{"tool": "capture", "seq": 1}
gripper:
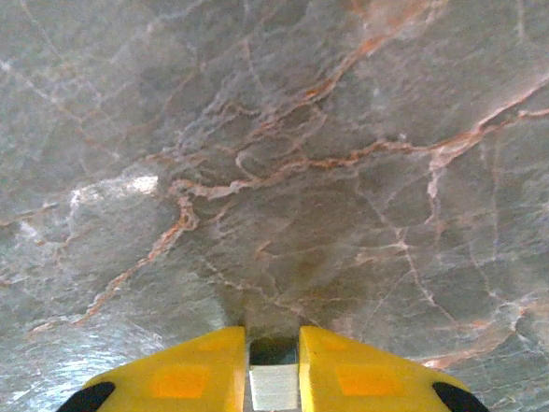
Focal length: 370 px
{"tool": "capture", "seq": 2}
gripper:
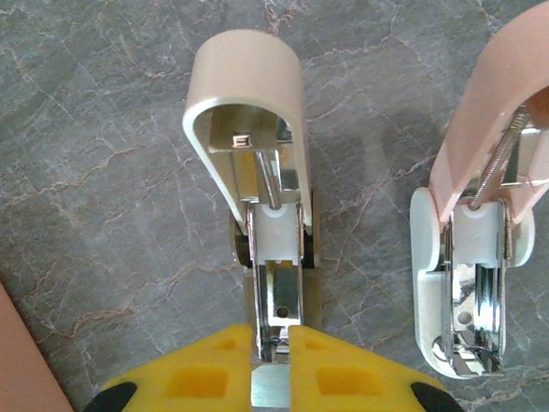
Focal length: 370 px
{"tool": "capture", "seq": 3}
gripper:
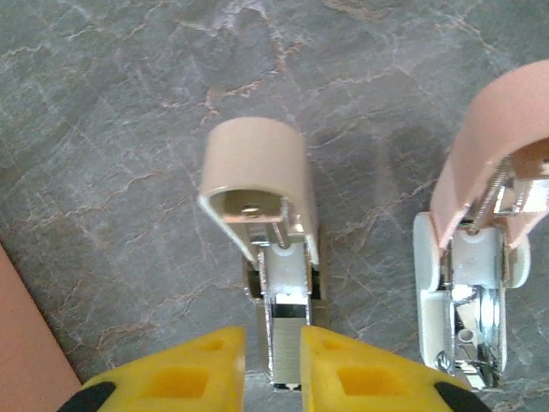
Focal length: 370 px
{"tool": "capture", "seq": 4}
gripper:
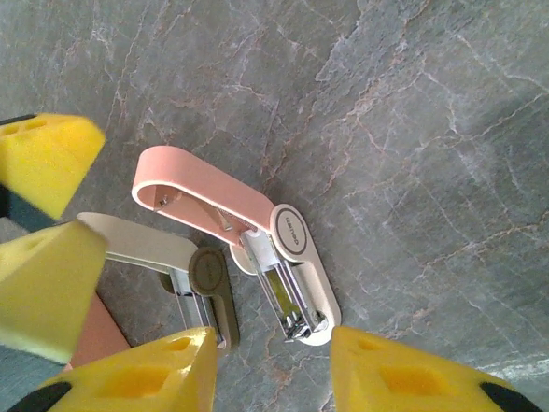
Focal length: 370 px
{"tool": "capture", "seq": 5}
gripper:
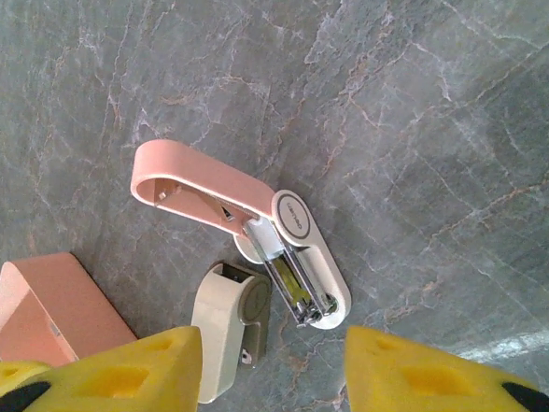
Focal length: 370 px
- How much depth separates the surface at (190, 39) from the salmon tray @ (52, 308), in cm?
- 6.5 cm
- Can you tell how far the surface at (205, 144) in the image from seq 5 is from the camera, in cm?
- 19.5 cm
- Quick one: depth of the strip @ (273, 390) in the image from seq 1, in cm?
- 9.5 cm
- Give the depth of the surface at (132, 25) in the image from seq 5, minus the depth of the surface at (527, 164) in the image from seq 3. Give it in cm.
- 13.7 cm
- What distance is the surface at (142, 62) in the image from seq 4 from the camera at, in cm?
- 21.3 cm
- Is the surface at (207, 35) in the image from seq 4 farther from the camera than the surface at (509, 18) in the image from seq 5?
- Yes
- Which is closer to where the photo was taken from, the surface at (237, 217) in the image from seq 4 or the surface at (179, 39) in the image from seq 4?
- The surface at (237, 217) in the image from seq 4
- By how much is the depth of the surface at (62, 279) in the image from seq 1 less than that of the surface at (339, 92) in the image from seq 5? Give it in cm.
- 6.8 cm
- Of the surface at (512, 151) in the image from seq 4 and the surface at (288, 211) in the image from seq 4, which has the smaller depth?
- The surface at (512, 151) in the image from seq 4
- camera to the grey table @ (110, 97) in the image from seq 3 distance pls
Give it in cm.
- 14.6 cm
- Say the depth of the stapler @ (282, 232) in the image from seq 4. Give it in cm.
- 15.2 cm
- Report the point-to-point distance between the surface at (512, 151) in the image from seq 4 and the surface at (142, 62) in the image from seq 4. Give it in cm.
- 19.3 cm
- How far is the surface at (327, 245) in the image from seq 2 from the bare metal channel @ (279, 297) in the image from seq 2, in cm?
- 2.7 cm
